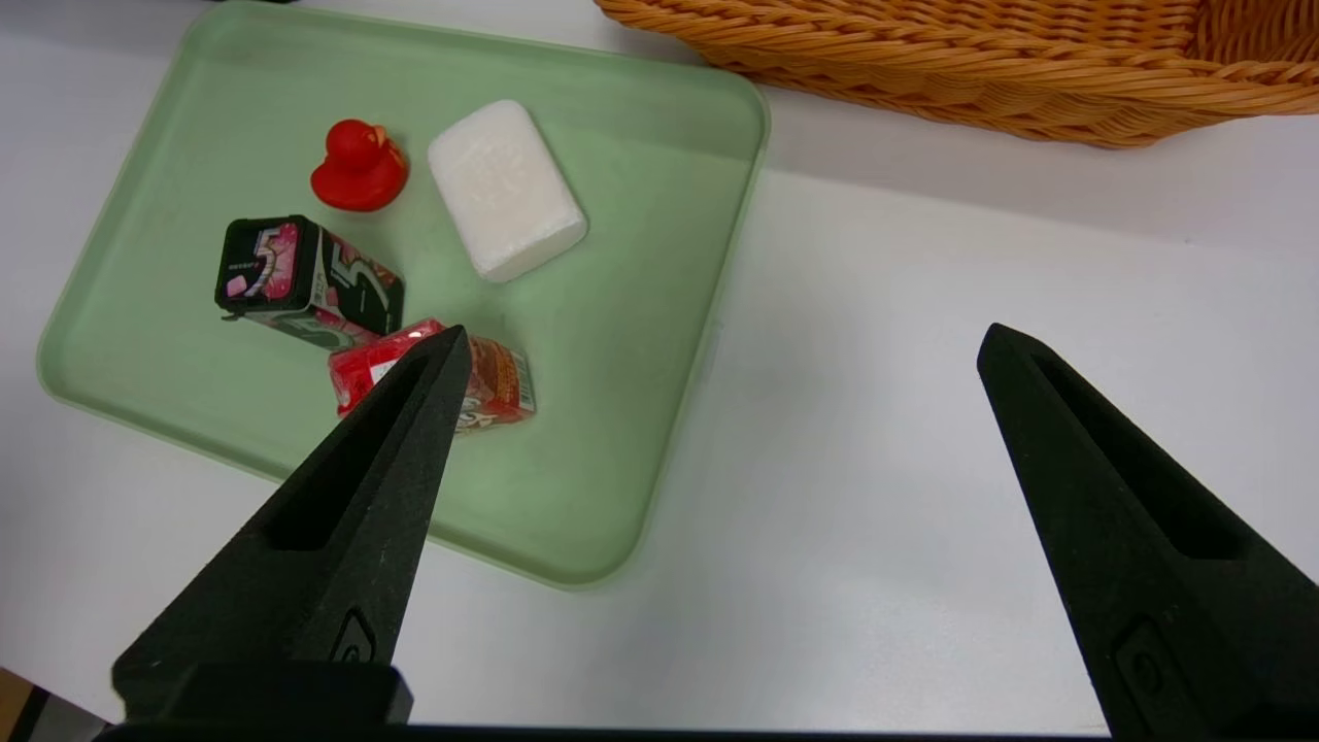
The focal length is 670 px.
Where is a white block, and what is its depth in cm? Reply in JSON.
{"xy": [519, 220], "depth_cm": 32.8}
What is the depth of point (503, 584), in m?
0.318
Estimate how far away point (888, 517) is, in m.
0.293
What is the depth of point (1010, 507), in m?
0.285
